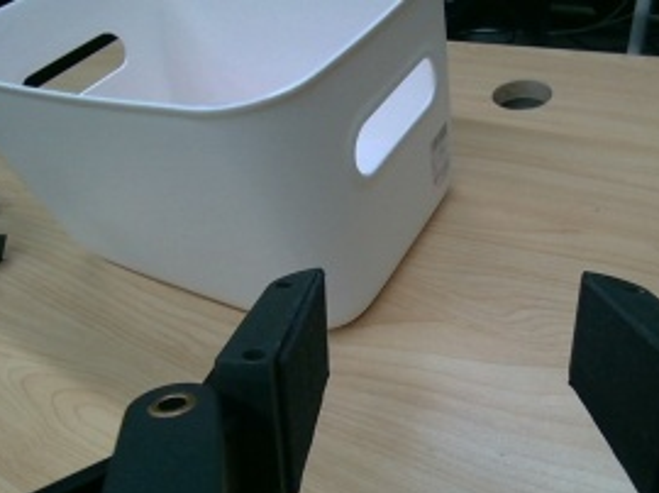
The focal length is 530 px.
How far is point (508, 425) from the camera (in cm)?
25.6
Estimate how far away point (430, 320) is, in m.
0.30
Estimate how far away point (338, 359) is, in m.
0.29
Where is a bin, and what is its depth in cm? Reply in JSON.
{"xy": [220, 157], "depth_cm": 21.0}
